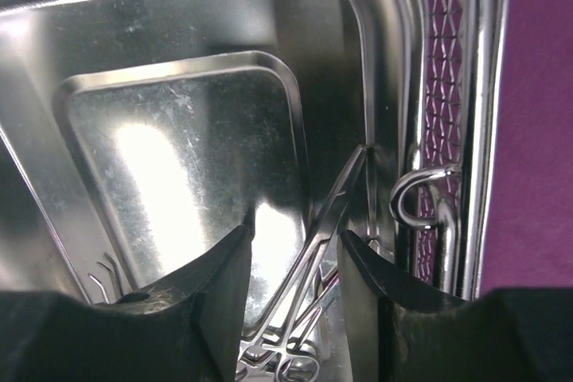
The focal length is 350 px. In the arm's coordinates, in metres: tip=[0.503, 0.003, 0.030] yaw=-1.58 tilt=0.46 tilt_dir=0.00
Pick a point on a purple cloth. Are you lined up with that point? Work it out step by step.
Purple cloth: at (565, 214)
Going straight down, the gripper lands at: (293, 228)
Gap right in the picture ≈ 0.127 m
Gap up in the picture ≈ 0.004 m
Picture right, in the arm's axes = (cos(yaw), sin(yaw)) = (cos(-1.58), sin(-1.58)) = (-0.009, -1.000)
Picture up, in the arm's axes = (-sin(yaw), cos(yaw)) = (1.000, -0.009)
Move = gap right * picture right + gap up * picture up = 0.127 * (-0.009, -1.000) + 0.004 * (1.000, -0.009) = (0.003, -0.127) m
New position = tip + move = (0.503, 0.003) + (0.003, -0.127) = (0.506, -0.124) m
Length of the move = sqrt(0.003^2 + (-0.127)^2) = 0.127 m
Lined up (within 0.02 m)? 0.127 >= 0.02, so no
